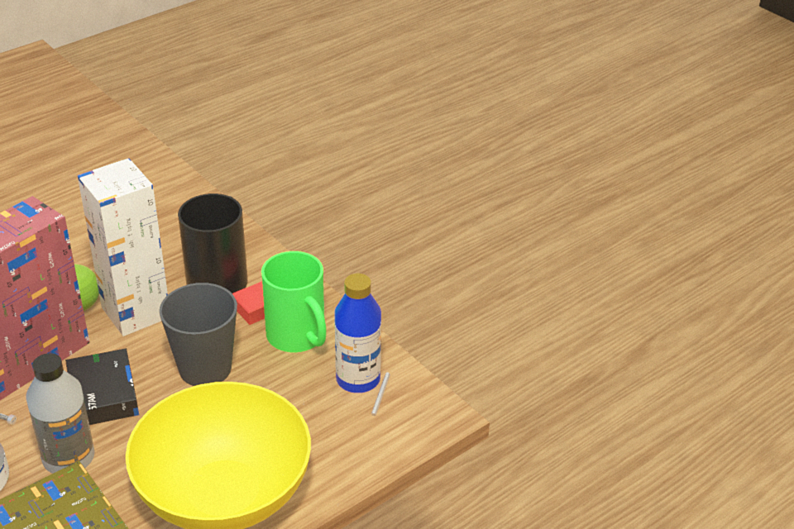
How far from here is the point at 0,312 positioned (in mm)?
1367

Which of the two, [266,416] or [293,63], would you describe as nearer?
[266,416]

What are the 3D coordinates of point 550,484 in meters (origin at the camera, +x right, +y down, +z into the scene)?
(0.302, 0.434, 2.394)

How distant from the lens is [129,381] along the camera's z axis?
141.8 cm

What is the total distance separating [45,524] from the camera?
4.161 ft

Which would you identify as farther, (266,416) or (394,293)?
(394,293)

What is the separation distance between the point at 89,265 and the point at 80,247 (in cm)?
4.3

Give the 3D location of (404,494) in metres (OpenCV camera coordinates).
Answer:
(0.014, 0.449, 2.368)

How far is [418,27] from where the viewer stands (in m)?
3.821

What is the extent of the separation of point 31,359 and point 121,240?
177 mm

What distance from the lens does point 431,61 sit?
12.006 ft

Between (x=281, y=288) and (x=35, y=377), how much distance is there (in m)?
0.306

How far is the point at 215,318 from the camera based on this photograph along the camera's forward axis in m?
1.468

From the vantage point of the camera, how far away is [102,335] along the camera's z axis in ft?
4.981

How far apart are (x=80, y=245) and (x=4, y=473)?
16.51 inches

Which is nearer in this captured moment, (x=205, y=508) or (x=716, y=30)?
(x=205, y=508)

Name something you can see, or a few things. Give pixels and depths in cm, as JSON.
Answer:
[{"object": "bottle", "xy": [59, 415], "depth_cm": 128.4}, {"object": "bowl", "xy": [218, 455], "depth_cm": 136.1}]

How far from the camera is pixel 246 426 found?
137.0 cm
